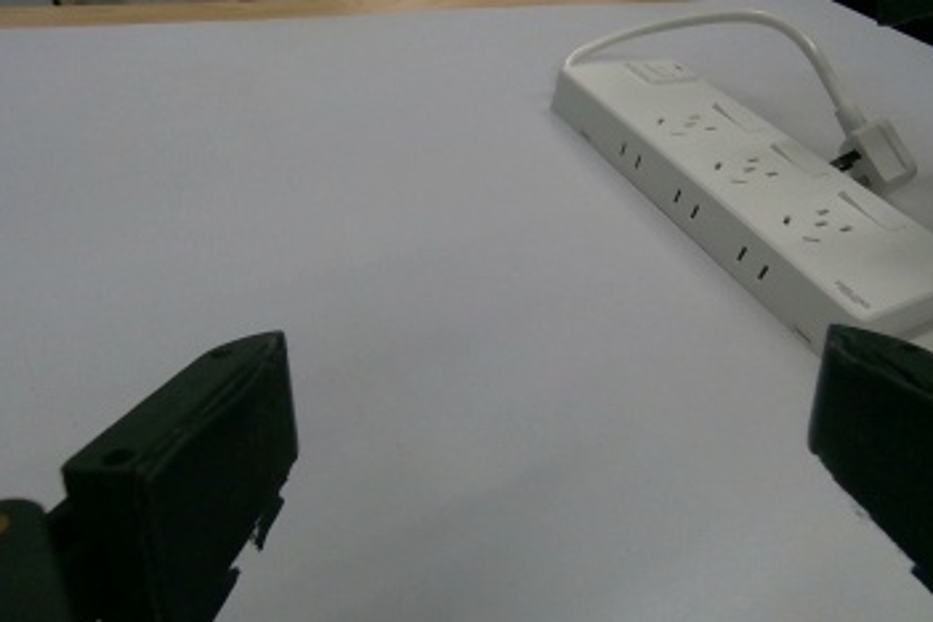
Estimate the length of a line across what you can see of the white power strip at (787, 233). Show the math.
Actual size ~ 21.3 cm
Opposite edges: (558, 78), (919, 322)
Size in the image = sqrt((919 - 558)**2 + (322 - 78)**2) = 436 px
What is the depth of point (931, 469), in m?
0.07
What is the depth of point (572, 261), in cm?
24.4
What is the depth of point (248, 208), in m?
0.24
